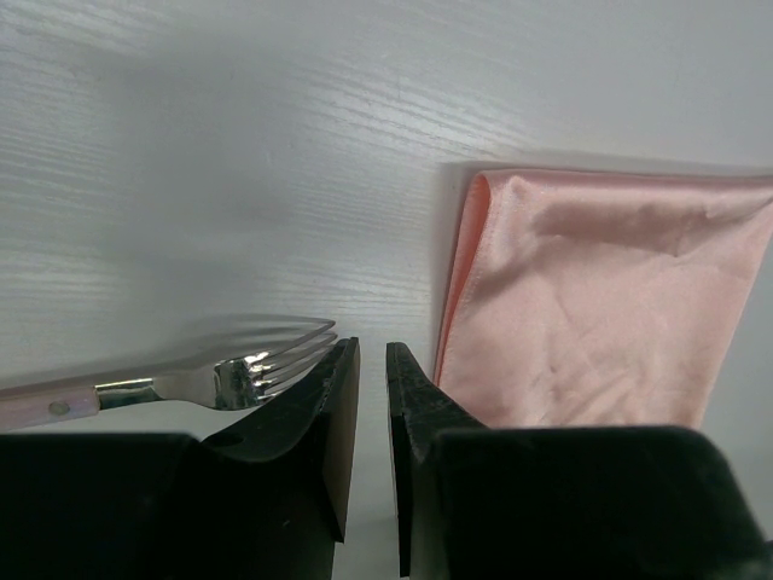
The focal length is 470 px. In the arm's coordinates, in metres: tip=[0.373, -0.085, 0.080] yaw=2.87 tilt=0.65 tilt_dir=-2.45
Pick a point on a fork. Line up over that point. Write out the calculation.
Fork: at (248, 365)
Spot straight below the gripper: (313, 281)
Gap right in the image ~ -0.033 m
Gap up in the image ~ -0.031 m
Image right, in the arm's axes = (cos(yaw), sin(yaw)) = (cos(2.87), sin(2.87)) = (-0.963, 0.268)
Image up, in the arm's axes = (-sin(yaw), cos(yaw)) = (-0.268, -0.963)
Move = gap right * image right + gap up * image up = -0.033 * (-0.963, 0.268) + (-0.031) * (-0.268, -0.963) = (0.040, 0.021) m
Goal = tip + move = (0.373, -0.085) + (0.040, 0.021) = (0.413, -0.064) m
Length of the move = sqrt(0.040**2 + 0.021**2) = 0.045 m
Lined up already (within 0.02 m)? 0.045 >= 0.02, so no
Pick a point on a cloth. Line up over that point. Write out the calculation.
Cloth: at (602, 284)
Spot straight below the gripper: (313, 281)
Gap right in the image ~ 0.175 m
Gap up in the image ~ -0.027 m
Image right, in the arm's axes = (cos(yaw), sin(yaw)) = (cos(2.87), sin(2.87)) = (-0.963, 0.268)
Image up, in the arm's axes = (-sin(yaw), cos(yaw)) = (-0.268, -0.963)
Move = gap right * image right + gap up * image up = 0.175 * (-0.963, 0.268) + (-0.027) * (-0.268, -0.963) = (-0.161, 0.073) m
Goal = tip + move = (0.373, -0.085) + (-0.161, 0.073) = (0.212, -0.012) m
Length of the move = sqrt((-0.161)**2 + 0.073**2) = 0.177 m
Lined up already (within 0.02 m)? 0.177 >= 0.02, so no
